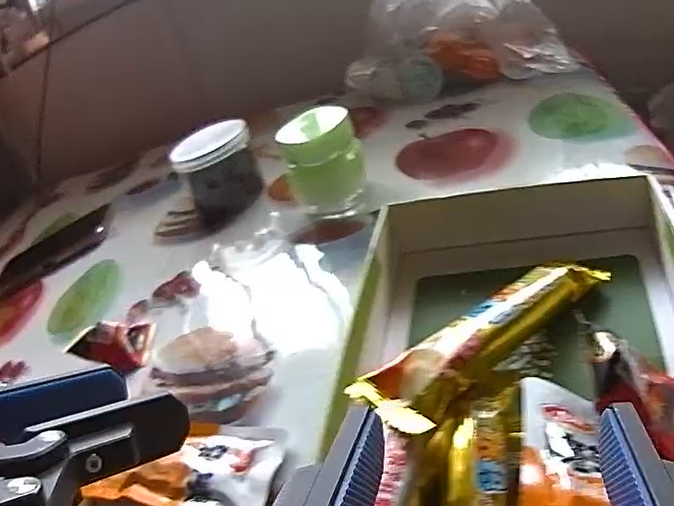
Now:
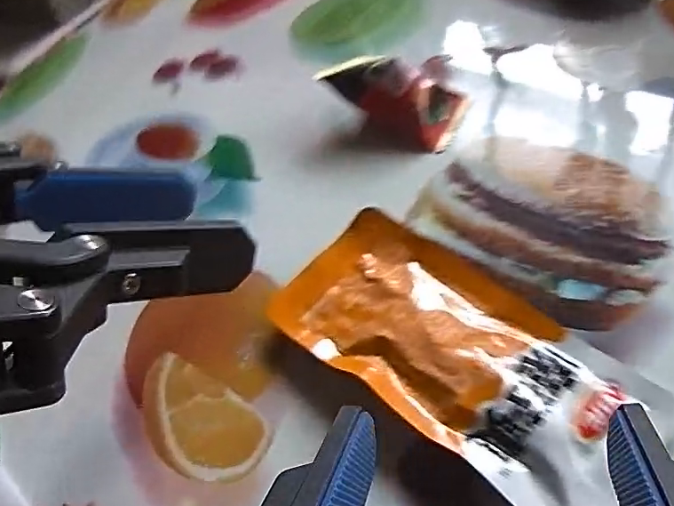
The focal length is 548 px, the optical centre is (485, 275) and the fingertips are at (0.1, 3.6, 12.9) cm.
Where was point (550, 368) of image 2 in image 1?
[214, 448]
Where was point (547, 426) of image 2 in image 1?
[216, 475]
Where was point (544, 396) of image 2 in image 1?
[212, 461]
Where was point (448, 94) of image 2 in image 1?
[139, 328]
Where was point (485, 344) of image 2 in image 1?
[180, 452]
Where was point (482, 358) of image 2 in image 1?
[178, 458]
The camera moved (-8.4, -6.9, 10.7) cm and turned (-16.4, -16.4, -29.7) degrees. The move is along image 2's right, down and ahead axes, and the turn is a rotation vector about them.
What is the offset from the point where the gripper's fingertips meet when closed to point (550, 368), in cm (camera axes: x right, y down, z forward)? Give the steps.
Same point in image 1: (214, 448)
Lens distortion: large, but it has little effect on this depth
Without the rotation = (214, 448) rotated by (16.4, 16.4, 29.7) degrees = (381, 182)
Parallax in y = 182 - 368 = -186 px
Pixels from centre = 182 - 275 = -93 px
Depth = (focal length * move down - pixels from centre * move ahead) / parallax = (548 * (-6.9) - (-93) * 10.7) / (-186) = (-3781.2 - (-995.1)) / (-186) = -2786.1 / (-186) = 15.0 cm
Right of the camera = (x - centre x) * depth / focal length = (550 - 485) * 15.0 / 548 = 1.8 cm
Down from the camera = (y - centre y) * depth / focal length = (368 - 275) * 15.0 / 548 = 2.5 cm
From the fingertips = (right, down, depth) - fingertips = (1.8, 2.5, 15.0) - (0.1, 3.6, 12.9) = (1.7, -1.1, 2.1) cm
Would closing now pinch that exact spot? no
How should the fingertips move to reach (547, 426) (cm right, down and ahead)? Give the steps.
Same point in image 1: (216, 475)
Lens distortion: large, but it has little effect on this depth
Without the rotation = (216, 475) rotated by (16.4, 16.4, 29.7) degrees = (374, 204)
Parallax in y = 204 - 426 = -222 px
Pixels from centre = 204 - 275 = -71 px
Depth = (focal length * move down - pixels from centre * move ahead) / parallax = (548 * (-6.9) - (-71) * 10.7) / (-222) = (-3781.2 - (-759.7)) / (-222) = -3021.5 / (-222) = 13.6 cm
Right of the camera: about 1.6 cm
Down from the camera: about 3.9 cm
From the fingertips = (right, down, depth) - fingertips = (1.6, 3.9, 13.6) - (0.1, 3.6, 12.9) = (1.5, 0.3, 0.7) cm
Would closing now pinch that exact spot? maybe
